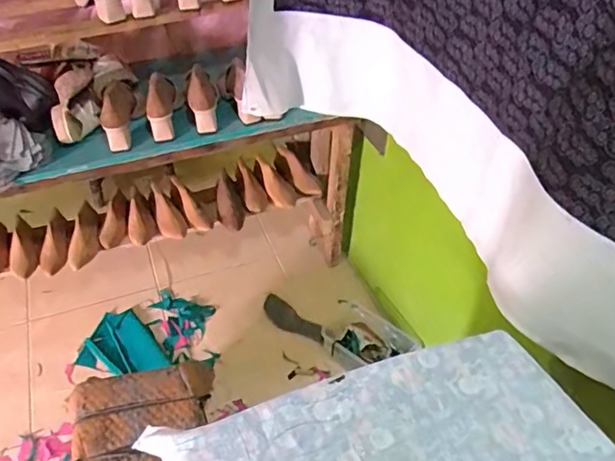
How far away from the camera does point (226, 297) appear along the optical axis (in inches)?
67.42

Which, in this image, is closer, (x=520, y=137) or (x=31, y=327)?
(x=520, y=137)

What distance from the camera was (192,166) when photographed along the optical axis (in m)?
2.053

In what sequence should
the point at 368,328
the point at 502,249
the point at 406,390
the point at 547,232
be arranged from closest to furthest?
the point at 406,390 → the point at 547,232 → the point at 502,249 → the point at 368,328

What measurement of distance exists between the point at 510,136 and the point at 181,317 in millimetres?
1111

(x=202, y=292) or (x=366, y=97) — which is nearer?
(x=366, y=97)

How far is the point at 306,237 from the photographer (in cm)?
187.2

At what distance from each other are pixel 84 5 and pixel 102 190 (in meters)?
0.795

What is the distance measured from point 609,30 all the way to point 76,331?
61.76 inches

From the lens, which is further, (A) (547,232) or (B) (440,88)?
(B) (440,88)

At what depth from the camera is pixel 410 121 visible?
1327mm

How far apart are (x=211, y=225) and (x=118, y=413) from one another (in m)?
0.621

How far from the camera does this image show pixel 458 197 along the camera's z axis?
109.0 cm

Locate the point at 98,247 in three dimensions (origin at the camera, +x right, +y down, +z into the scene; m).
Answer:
(-0.614, 0.050, 1.530)

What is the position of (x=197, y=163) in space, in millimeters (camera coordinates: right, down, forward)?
(-426, -258, 2046)

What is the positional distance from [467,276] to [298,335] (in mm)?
900

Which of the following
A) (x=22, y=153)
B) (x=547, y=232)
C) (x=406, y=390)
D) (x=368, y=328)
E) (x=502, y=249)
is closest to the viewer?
(x=406, y=390)

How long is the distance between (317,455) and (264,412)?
0.080 meters

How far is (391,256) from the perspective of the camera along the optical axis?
7.300 feet

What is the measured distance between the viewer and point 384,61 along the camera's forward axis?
4.355ft

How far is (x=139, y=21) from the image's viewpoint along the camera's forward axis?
1126 mm

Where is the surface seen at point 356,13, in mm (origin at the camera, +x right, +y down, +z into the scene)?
(109, -499, 1261)

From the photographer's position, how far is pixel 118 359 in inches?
61.36
